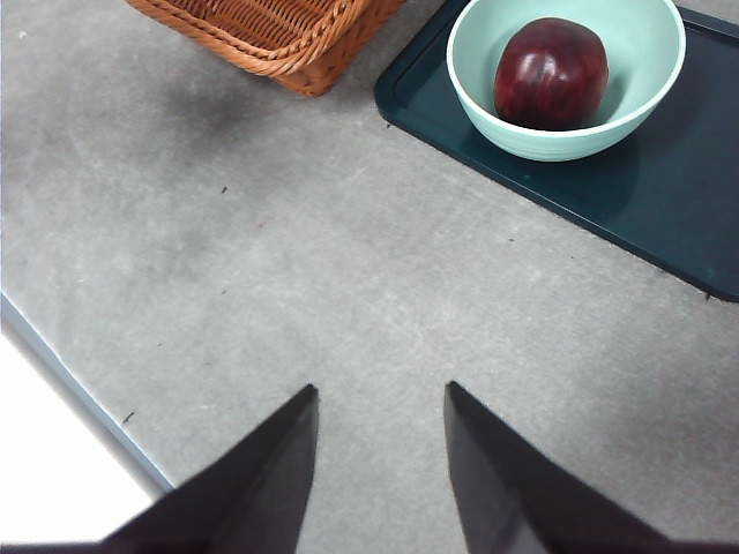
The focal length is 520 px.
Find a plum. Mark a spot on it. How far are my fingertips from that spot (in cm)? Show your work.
Where the fingertips would meet: at (382, 400), depth ≈ 12.3 cm
Plum: at (551, 72), depth ≈ 27.3 cm
Ahead = object depth − fingertip depth = 27.3 − 12.3 = 15.0 cm
Right of the fingertips ≈ 8.9 cm
Down from the fingertips ≈ -13.6 cm
Total distance = √(ahead² + right² + down²) = √(15.0² + 8.9² + (-13.6)²) = 22.1 cm
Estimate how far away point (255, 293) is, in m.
0.325
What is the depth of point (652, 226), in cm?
28.4
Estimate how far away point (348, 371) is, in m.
0.293
